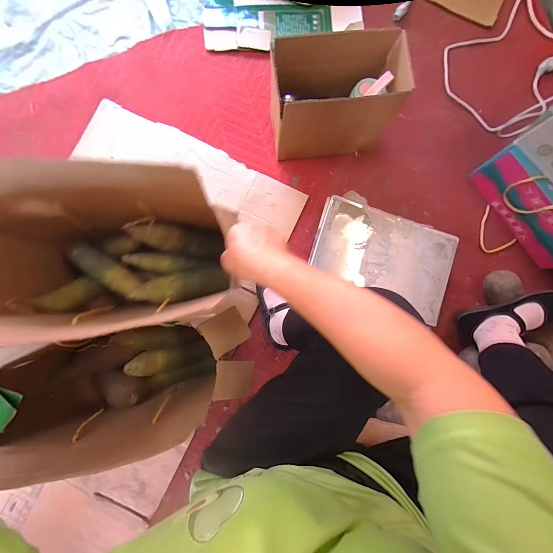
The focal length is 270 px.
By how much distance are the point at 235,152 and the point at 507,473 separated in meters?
0.799

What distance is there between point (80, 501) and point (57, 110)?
1.044 metres

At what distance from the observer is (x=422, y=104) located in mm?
790

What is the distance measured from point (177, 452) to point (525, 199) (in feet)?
3.617

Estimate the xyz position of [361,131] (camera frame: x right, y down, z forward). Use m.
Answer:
(0.212, -0.361, 0.666)

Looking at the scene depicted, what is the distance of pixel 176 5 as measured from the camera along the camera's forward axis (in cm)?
78.0

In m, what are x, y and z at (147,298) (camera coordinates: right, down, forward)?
(-0.240, 0.040, 0.496)

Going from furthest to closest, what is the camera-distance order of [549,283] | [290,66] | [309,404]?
[549,283] → [290,66] → [309,404]

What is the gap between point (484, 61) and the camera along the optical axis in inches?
32.03

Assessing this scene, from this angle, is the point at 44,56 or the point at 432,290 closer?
the point at 432,290

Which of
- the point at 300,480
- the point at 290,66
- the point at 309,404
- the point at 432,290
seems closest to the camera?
the point at 300,480

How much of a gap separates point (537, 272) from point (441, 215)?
301 mm

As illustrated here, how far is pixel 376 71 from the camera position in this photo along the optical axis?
60.9 centimetres

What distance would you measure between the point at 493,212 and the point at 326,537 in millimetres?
886

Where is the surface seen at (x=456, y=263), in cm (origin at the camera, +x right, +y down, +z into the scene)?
(51.9, -3.7, 77.3)

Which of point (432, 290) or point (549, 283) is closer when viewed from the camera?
point (432, 290)

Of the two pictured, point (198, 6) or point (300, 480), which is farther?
point (198, 6)

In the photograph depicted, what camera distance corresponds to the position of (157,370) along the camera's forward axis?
22.91 inches

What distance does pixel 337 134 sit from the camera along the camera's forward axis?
2.206 feet

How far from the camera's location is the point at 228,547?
194 millimetres

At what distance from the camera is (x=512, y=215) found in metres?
0.749

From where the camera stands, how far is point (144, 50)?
765 mm

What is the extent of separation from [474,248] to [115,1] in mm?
1256
